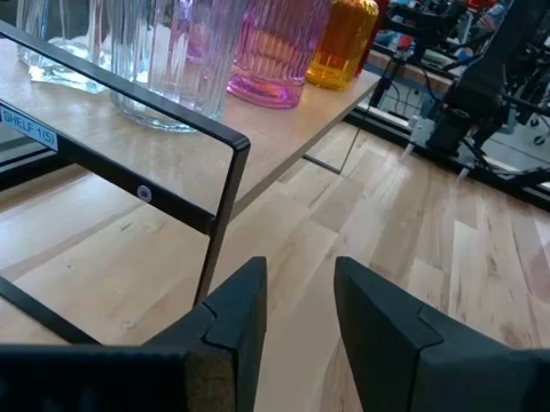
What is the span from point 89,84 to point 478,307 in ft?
1.317

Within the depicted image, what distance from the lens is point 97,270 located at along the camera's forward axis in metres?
0.288

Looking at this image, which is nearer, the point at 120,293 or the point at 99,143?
the point at 99,143

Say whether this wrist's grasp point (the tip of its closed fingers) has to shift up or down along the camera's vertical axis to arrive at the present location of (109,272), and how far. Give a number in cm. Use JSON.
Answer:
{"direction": "down", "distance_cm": 3.3}

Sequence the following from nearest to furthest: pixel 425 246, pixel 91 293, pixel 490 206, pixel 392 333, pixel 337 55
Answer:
1. pixel 392 333
2. pixel 91 293
3. pixel 337 55
4. pixel 425 246
5. pixel 490 206

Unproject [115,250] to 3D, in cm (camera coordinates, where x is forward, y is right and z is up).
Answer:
(31.0, -13.5, -3.7)

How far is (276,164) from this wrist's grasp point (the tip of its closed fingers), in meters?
0.101

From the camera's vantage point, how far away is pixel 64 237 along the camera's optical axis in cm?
30.5

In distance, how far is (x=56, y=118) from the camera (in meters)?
0.171

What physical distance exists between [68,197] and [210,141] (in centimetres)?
22.2

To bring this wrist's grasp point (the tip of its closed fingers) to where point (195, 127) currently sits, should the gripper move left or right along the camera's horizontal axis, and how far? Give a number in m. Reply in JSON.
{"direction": "left", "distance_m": 0.037}

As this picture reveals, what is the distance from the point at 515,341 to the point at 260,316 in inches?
14.80

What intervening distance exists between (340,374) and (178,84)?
0.227 metres

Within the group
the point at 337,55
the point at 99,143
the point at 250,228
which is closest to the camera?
the point at 99,143

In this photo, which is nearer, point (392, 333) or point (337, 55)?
point (392, 333)

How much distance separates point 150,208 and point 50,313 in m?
0.140

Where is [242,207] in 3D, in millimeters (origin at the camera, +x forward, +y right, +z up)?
(175, -15, -1)

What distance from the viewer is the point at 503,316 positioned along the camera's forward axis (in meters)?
0.383

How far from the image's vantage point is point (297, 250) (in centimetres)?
37.9

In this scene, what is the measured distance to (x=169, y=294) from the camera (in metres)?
0.288

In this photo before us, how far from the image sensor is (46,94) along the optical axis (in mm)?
186

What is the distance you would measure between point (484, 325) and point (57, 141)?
1.281 feet

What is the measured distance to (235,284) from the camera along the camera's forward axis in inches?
3.31

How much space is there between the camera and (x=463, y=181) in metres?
0.666

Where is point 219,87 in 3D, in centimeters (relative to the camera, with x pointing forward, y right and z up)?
(20.2, -3.0, 6.5)

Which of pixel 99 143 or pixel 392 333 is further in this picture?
pixel 99 143

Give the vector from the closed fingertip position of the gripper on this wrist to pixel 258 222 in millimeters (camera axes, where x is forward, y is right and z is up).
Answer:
(288, -27, 2)
